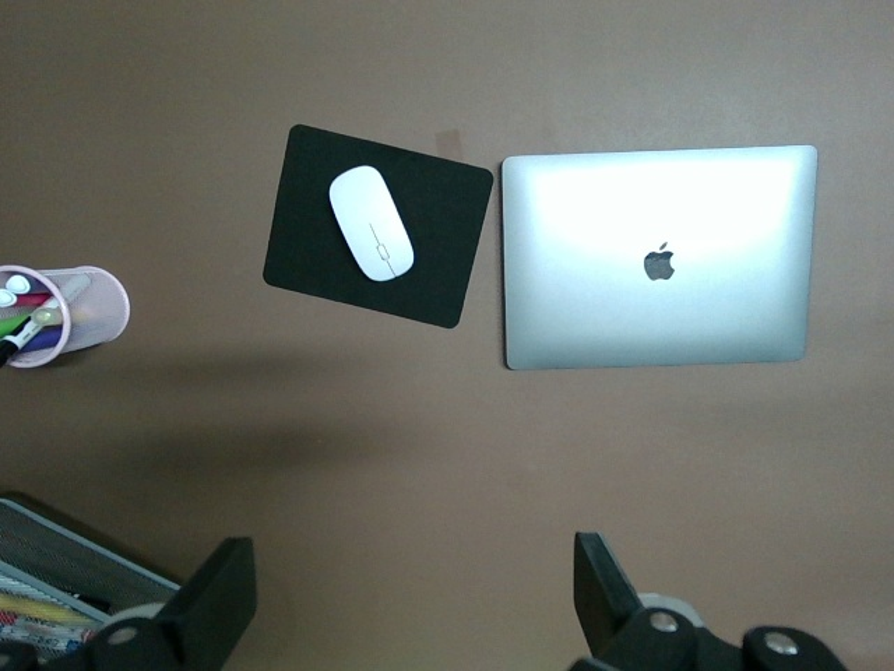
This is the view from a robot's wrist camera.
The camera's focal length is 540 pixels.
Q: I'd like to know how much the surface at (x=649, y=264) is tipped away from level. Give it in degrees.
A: 0
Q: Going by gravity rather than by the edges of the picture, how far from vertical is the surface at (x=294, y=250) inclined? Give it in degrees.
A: 90
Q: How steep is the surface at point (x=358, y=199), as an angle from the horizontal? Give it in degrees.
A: 8
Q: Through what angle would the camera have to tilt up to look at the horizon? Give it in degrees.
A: 81
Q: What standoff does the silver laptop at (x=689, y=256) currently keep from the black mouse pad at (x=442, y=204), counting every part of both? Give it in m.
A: 0.012
